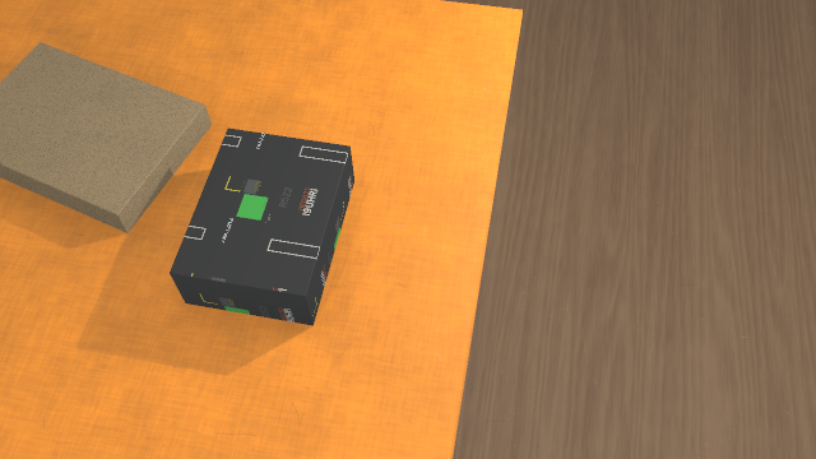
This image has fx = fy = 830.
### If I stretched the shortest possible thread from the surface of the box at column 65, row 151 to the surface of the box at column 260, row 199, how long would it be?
6 centimeters

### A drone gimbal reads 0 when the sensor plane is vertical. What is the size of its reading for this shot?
57 deg

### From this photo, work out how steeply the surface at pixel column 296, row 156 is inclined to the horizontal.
0 deg

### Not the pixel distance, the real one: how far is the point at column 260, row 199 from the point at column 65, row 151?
24 centimeters

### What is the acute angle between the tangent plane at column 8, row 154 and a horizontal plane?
0 deg

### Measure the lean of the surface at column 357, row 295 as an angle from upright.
90 deg

